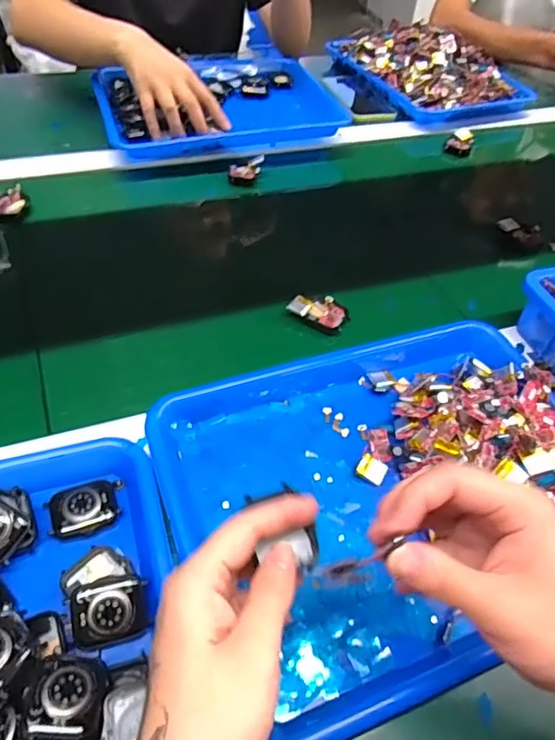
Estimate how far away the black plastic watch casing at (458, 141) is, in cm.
79.7
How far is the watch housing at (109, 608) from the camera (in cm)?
31.4
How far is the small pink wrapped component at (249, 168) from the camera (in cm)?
69.0
